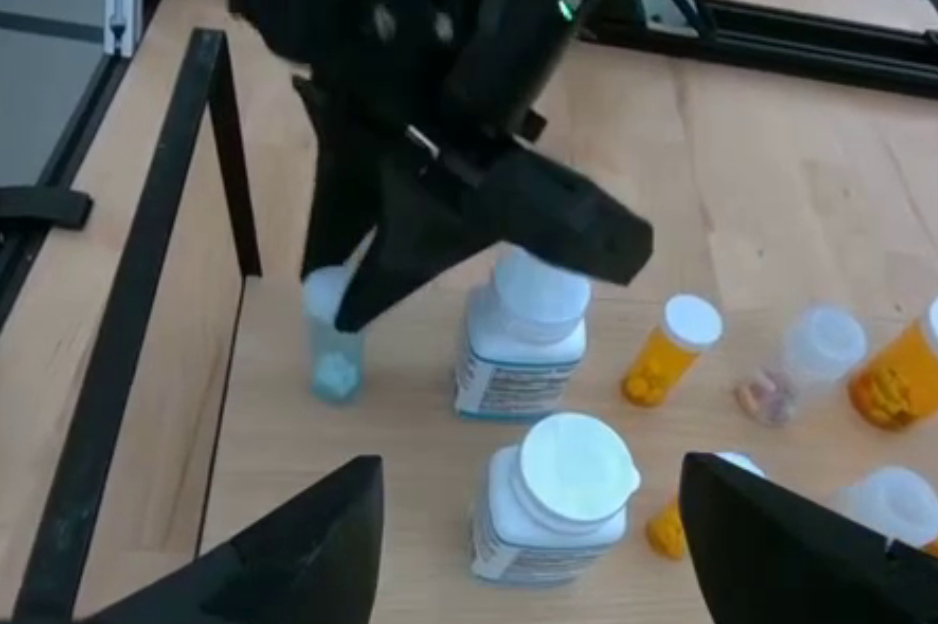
With pixel x growing to the right, is the x of the white bottle at [526, 341] minus the x of the small pale blue bottle at [337, 347] negative or positive? Answer: positive
When the gripper slides sideways to push the small pale blue bottle at [337, 347], which side of the gripper leads, right or left, from the camera's view? Answer: left
